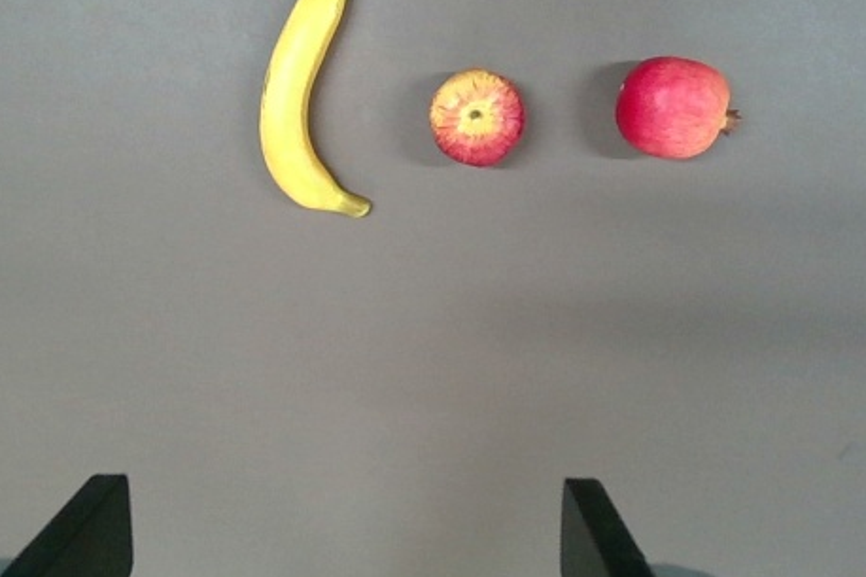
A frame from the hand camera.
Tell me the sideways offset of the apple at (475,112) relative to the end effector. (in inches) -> Approximately 2.8 in to the right.
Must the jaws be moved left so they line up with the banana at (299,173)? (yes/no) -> yes
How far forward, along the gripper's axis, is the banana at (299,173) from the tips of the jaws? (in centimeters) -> The banana at (299,173) is 42.4 cm ahead.
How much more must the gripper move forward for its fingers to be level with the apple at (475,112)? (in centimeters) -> Around 37.7 cm forward.
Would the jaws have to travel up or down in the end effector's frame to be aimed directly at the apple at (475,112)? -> You'd move up.
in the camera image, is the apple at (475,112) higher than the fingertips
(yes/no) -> Yes.
